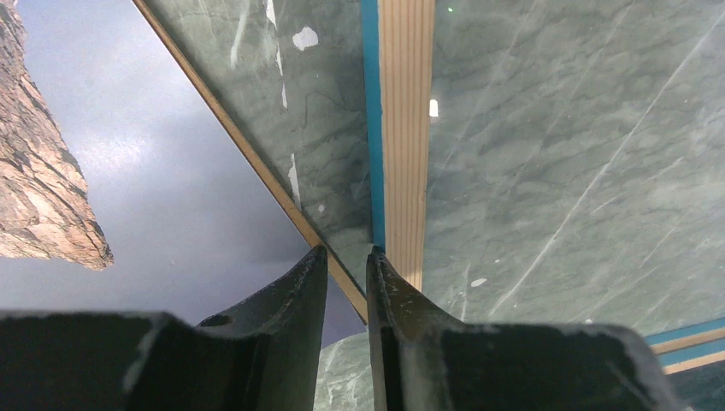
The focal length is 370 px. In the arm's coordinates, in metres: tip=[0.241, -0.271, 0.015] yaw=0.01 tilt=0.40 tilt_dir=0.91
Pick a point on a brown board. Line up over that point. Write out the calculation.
Brown board: at (256, 163)
Spot straight below the gripper: (343, 241)
Error right in the picture ≈ -0.030 m
Error up in the picture ≈ 0.041 m
Picture right, in the arm's axes = (cos(yaw), sin(yaw)) = (cos(0.01), sin(0.01)) = (1.000, 0.010)
Picture up, in the arm's axes = (-sin(yaw), cos(yaw)) = (-0.010, 1.000)
Move = error right × picture right + error up × picture up = -0.030 × (1.000, 0.010) + 0.041 × (-0.010, 1.000) = (-0.030, 0.041) m
Target = tip + move = (0.241, -0.271) + (-0.030, 0.041) = (0.211, -0.230) m
Distance to move = √((-0.030)² + 0.041²) = 0.051 m
Already lined up (within 0.02 m)? 0.051 ≥ 0.02, so no
